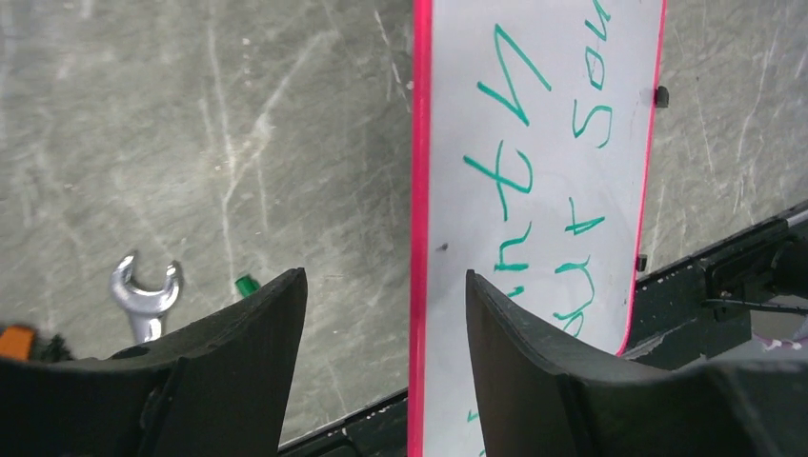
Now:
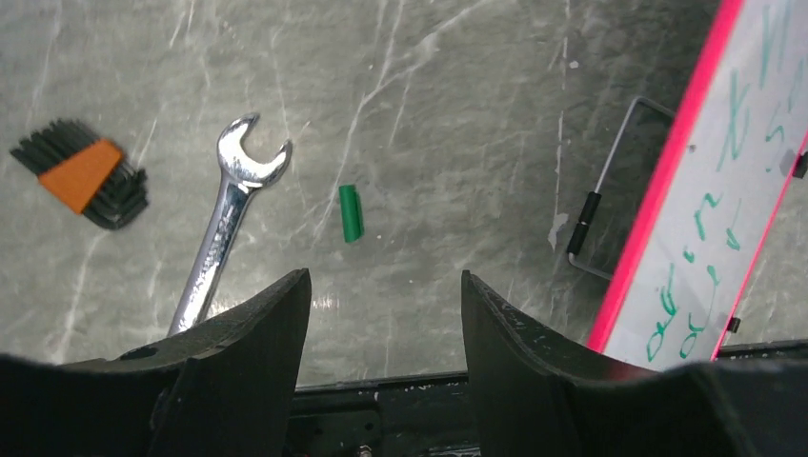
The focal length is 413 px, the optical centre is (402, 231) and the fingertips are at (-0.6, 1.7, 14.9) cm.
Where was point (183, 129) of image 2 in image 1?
[76, 289]
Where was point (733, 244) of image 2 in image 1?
[588, 226]
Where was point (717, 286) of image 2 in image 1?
[586, 270]
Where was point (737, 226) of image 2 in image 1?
[583, 216]
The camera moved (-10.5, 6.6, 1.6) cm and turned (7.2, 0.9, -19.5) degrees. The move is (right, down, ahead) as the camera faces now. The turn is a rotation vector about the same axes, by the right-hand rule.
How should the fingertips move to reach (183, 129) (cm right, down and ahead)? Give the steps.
Match in image 1: (76, 289)
Lens distortion: small
With the camera's turn undone = (76, 289) rotated by (-7.2, -0.9, 19.5) degrees = (53, 226)
Shift in x = 53 − 183 = -130 px
Pixels from centre = 53 − 402 = -349 px
Depth = (focal length × move right − pixels from centre × move ahead) ÷ shift = (413 × (-10.5) − (-349) × 1.6) ÷ (-130) = (-4336.5 − (-558.4)) ÷ (-130) = -3778.1 ÷ (-130) = 29.1 cm
Right of the camera ≈ -15.6 cm
Down from the camera ≈ -7.2 cm
Offset = (right, down, depth) − fingertips = (-15.6, -7.2, 29.1) − (-0.6, 1.7, 14.9) = (-15.0, -8.9, 14.2) cm
Between the fingers? no
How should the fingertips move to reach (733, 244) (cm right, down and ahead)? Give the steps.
Match in image 1: (588, 226)
Lens distortion: small
With the camera's turn undone = (588, 226) rotated by (-7.2, -0.9, 19.5) degrees = (565, 339)
Shift in x = 565 − 733 = -168 px
Pixels from centre = 565 − 402 = 163 px
Depth = (focal length × move right − pixels from centre × move ahead) ÷ shift = (413 × (-10.5) − 163 × 1.6) ÷ (-168) = (-4336.5 − 260.8) ÷ (-168) = -4597.3 ÷ (-168) = 27.4 cm
Right of the camera ≈ 22.3 cm
Down from the camera ≈ 0.9 cm
Offset = (right, down, depth) − fingertips = (22.3, 0.9, 27.4) − (-0.6, 1.7, 14.9) = (22.9, -0.8, 12.5) cm
Between the fingers? no
